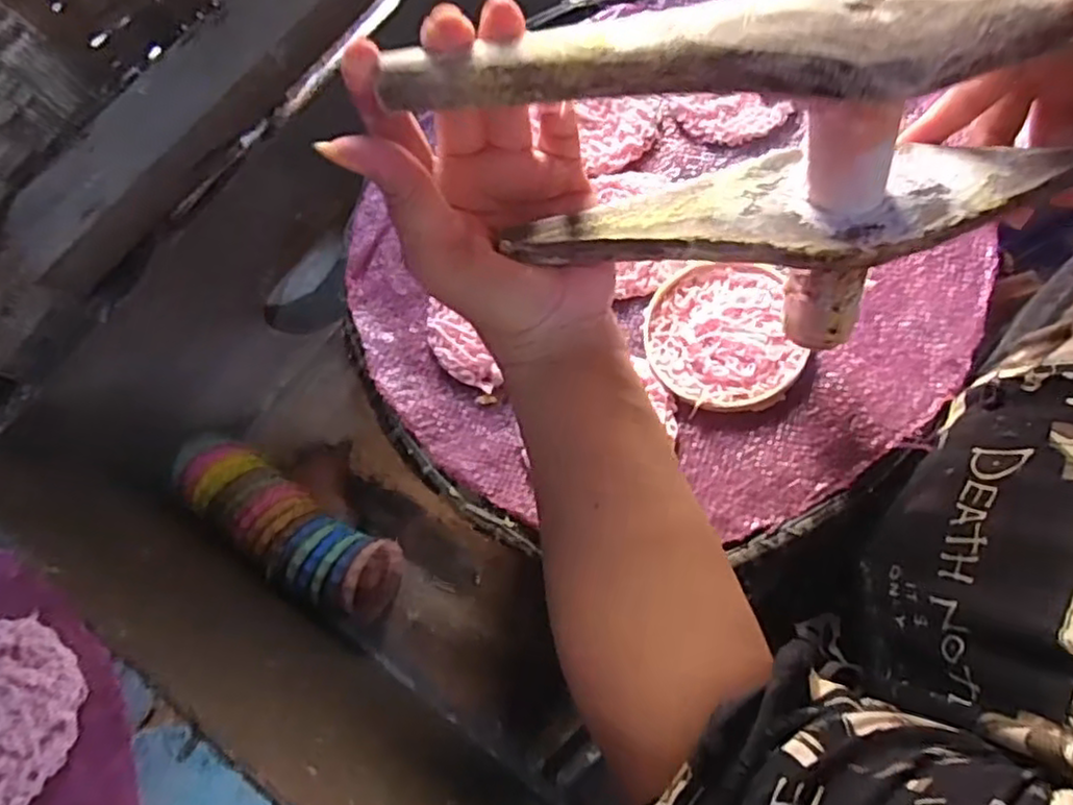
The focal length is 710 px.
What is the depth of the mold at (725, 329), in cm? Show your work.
Opposite edges: (643, 351), (808, 351)
Physical size ≈ 8.9 cm
Apparent size = 808 − 643 = 165 px
Depth = focal length × physical size ÷ apparent size = 710 × 8.9 ÷ 165 = 38.3 cm
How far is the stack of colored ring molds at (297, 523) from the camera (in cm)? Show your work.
Opposite edges: (175, 459), (392, 602)
Physical size ≈ 20.2 cm
Apparent size = √((392 − 175)² + (602 − 459)²) = 260 px
Depth = focal length × physical size ÷ apparent size = 710 × 20.2 ÷ 260 = 55.2 cm
